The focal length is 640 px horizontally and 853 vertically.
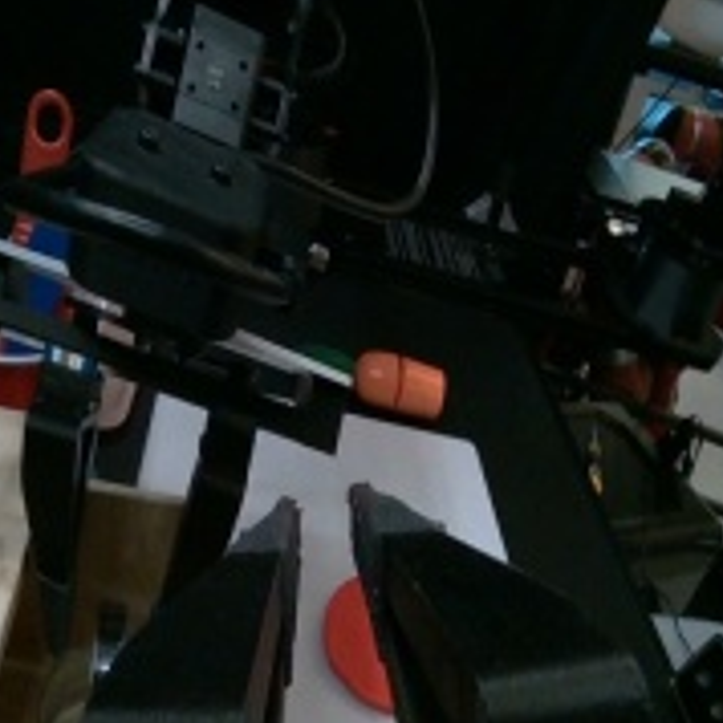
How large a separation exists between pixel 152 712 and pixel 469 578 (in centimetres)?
5.0

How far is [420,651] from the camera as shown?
4.04 inches

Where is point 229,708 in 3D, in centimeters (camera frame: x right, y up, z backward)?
(-1.5, -3.1, -7.2)

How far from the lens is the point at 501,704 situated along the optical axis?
73 millimetres

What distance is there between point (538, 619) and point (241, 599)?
4.3cm

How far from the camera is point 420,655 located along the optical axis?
0.103 metres

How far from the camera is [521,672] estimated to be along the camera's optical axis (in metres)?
0.076

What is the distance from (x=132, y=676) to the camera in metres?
0.076

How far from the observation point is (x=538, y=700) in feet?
0.240

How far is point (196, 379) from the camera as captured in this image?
0.215 m

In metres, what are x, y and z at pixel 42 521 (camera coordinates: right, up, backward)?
(-0.112, -0.042, -0.213)

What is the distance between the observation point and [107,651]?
25.9 centimetres

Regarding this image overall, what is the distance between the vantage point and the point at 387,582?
0.402ft

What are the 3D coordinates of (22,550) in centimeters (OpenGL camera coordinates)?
(-12.4, -5.2, -22.0)
